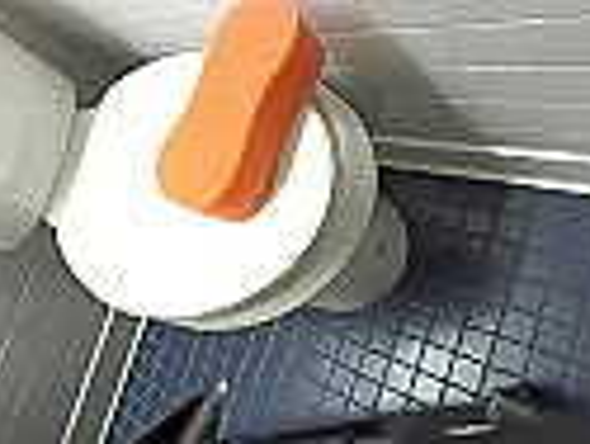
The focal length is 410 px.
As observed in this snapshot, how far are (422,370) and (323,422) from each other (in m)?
0.225

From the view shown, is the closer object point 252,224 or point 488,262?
point 252,224

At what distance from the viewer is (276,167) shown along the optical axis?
1.404 feet

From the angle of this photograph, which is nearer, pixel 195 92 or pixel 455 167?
pixel 195 92

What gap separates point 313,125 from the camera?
1.390ft

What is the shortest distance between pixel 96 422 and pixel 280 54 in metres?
1.131

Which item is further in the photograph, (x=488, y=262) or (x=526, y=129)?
(x=488, y=262)

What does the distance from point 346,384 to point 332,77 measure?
0.567m

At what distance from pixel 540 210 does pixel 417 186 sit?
0.716 feet

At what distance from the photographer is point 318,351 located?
2.795ft

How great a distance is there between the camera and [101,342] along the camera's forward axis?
108.3 cm

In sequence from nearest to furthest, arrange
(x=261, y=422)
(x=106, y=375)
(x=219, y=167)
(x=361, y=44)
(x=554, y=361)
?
1. (x=219, y=167)
2. (x=361, y=44)
3. (x=554, y=361)
4. (x=261, y=422)
5. (x=106, y=375)

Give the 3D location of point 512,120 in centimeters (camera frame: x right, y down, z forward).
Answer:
(29.6, -13.8, 56.8)

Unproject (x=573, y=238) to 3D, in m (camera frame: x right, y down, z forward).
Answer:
(0.456, 0.027, 0.681)

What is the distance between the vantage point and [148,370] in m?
1.083

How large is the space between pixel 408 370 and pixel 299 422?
0.824 ft

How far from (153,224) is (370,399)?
0.529 m

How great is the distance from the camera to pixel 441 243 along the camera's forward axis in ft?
2.572

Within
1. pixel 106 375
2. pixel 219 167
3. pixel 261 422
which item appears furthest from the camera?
pixel 106 375

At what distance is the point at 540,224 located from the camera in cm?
71.0

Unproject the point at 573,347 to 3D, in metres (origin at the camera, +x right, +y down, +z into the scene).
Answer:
(0.431, 0.194, 0.642)

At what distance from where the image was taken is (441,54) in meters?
0.476

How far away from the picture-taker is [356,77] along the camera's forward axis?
0.591 meters
